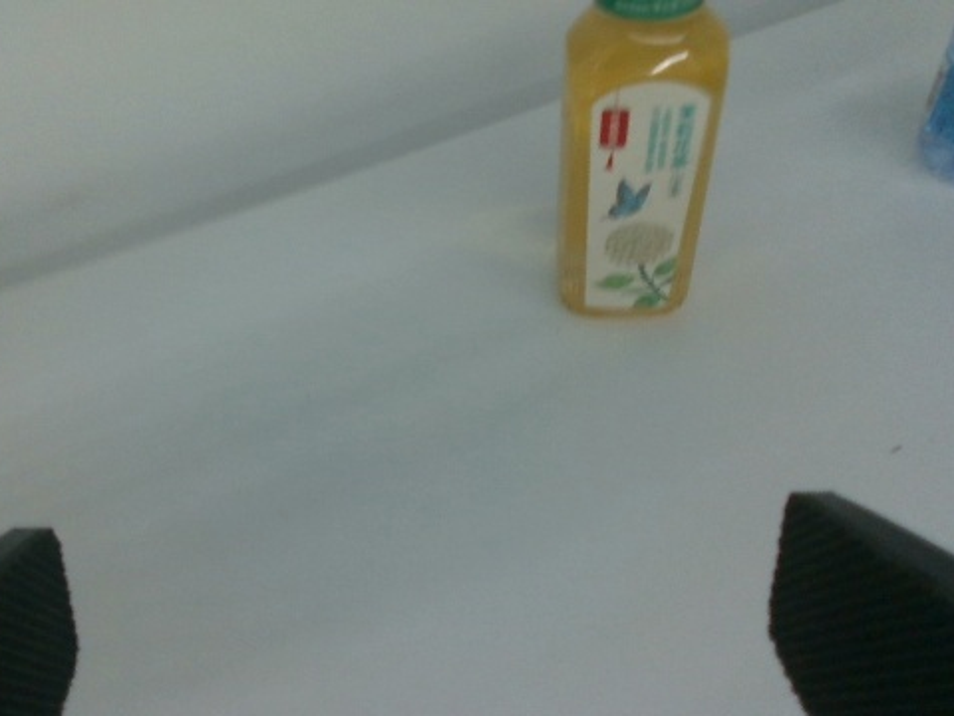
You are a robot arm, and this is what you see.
For alignment with the bottle at x=646, y=48, how should the TCP move sideways and vertically in the tool frame?
Answer: Right 93 millimetres; up 54 millimetres.
Project the fingertip-to-bottle at x=646, y=48 vector onto the approach axis: how long is it?
Answer: About 247 millimetres.
